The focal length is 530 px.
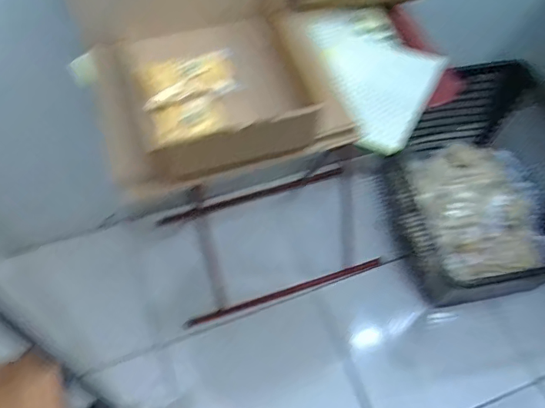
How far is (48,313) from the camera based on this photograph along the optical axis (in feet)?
4.693

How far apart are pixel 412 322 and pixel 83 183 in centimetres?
90.3

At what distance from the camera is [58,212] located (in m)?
1.374

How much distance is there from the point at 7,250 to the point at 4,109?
0.423 meters

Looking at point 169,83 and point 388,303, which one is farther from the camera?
point 388,303

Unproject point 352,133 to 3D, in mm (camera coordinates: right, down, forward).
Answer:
(115, -102, 754)

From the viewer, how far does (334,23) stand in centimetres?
86.7

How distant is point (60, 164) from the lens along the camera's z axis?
1267 millimetres

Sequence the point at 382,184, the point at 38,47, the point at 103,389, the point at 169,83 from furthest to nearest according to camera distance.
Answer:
the point at 382,184, the point at 103,389, the point at 38,47, the point at 169,83

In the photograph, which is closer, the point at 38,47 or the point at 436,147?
the point at 38,47

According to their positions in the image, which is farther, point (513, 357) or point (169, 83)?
point (513, 357)

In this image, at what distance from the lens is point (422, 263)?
133.2 cm

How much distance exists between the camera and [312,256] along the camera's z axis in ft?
4.581

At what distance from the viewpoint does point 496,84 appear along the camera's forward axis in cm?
135.2

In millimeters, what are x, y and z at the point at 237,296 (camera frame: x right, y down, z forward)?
(-91, 241, 1385)

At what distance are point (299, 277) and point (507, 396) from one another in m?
0.577

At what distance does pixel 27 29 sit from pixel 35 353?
2.075 feet

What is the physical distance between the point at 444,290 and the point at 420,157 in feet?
1.436

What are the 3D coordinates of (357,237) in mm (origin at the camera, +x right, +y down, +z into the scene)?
(222, 88, 1367)

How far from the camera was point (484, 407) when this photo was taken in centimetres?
124.7

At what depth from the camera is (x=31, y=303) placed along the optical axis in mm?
1427

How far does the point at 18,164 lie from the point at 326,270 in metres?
0.795

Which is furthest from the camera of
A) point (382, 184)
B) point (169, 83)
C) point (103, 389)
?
point (382, 184)
